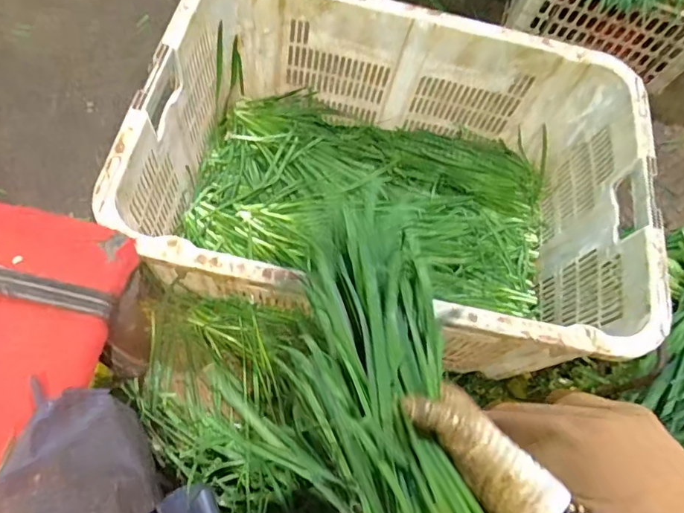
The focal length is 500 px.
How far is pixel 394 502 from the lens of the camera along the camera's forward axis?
0.351 m

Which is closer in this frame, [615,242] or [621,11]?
[615,242]

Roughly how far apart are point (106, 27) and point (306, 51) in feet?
1.875

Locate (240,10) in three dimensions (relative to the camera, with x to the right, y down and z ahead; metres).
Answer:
(-0.160, -0.385, 0.784)

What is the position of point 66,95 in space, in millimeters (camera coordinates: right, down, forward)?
(-578, -338, 1037)

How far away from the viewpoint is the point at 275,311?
2.158 feet

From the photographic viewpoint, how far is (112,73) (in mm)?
1067

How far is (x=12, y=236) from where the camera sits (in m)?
0.496

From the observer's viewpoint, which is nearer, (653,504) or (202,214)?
(653,504)

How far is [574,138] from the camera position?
0.857m

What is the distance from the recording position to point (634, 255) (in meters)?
0.652

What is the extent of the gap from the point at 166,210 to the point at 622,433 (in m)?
0.640

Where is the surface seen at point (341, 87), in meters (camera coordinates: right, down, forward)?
(-0.002, -0.300, 0.896)

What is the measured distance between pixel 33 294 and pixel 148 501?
224 mm

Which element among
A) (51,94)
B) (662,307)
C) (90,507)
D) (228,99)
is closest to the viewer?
(90,507)

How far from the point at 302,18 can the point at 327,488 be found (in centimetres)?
68.3

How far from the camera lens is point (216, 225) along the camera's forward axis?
2.594ft

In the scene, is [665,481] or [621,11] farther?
[621,11]

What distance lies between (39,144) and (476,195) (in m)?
0.868

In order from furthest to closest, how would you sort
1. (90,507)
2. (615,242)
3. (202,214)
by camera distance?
1. (202,214)
2. (615,242)
3. (90,507)

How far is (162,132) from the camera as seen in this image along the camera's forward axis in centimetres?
68.1

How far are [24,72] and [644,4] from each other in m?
1.300

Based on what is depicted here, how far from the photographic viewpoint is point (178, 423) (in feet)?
1.921
